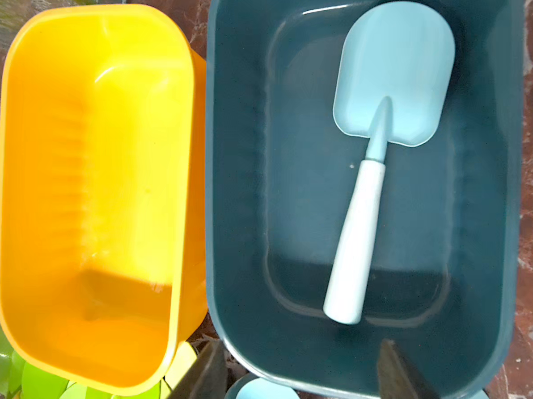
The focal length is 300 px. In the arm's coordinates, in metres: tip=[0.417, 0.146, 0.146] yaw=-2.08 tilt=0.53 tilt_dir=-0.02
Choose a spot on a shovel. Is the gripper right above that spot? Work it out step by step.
Shovel: pixel (400, 45)
Spot straight below the gripper: (346, 264)
Offset right in the image ≈ 0.033 m
Offset up in the image ≈ 0.135 m
Image right, in the arm's axes = (cos(yaw), sin(yaw)) = (cos(-2.08), sin(-2.08)) = (-0.487, -0.873)
Image up, in the arm's axes = (-sin(yaw), cos(yaw)) = (0.873, -0.487)
Move = offset right · image right + offset up · image up = 0.033 · (-0.487, -0.873) + 0.135 · (0.873, -0.487) = (0.102, -0.095) m
Target = tip + move = (0.417, 0.146) + (0.102, -0.095) = (0.519, 0.051) m
Length of the move = √(0.102² + (-0.095)²) = 0.139 m
Lined up (within 0.02 m)? 0.139 ≥ 0.02, so no
